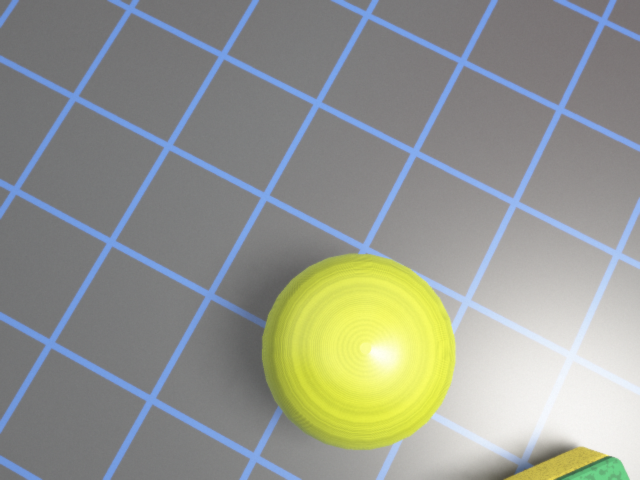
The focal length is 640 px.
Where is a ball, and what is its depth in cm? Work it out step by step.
Pixel: (358, 351)
Edges: (359, 254), (359, 449)
Size in the image = 449 - 254 = 195 px
Physical size ≈ 6.7 cm
Distance from the camera = focal length × physical size / size in the image = 640 × 6.7 / 195 = 22.0 cm
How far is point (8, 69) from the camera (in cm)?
29.7
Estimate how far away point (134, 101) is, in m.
0.295
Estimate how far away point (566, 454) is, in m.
0.263
